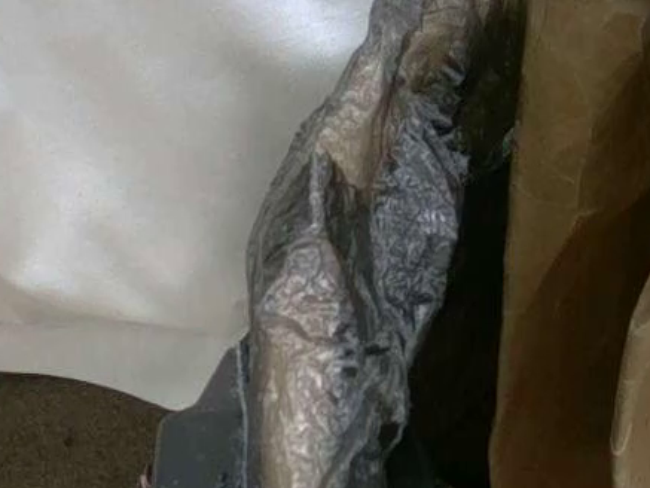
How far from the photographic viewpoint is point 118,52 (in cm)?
19.8

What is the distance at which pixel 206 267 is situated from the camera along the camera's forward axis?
0.236m

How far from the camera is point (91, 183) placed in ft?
0.724

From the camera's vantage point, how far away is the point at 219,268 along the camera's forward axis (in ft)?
0.778

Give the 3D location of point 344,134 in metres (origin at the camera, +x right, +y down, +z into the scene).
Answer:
(0.003, -0.013, 0.125)

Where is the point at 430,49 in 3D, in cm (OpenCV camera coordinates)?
(1.8, -2.5, 13.4)

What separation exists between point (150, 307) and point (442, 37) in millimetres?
143

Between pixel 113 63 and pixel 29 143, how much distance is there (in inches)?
1.46

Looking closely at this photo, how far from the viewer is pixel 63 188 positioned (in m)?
0.222

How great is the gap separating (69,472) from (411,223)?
1.584 feet

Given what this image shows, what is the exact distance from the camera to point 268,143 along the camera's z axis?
21.0cm

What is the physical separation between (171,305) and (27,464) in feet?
1.184

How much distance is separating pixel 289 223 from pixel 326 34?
82mm

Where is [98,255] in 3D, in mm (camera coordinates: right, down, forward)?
(-75, 3, 234)

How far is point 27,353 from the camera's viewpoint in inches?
12.10

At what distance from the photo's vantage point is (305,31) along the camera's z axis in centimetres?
19.2

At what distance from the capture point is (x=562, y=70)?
0.434 ft

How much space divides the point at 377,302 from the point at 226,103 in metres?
0.100
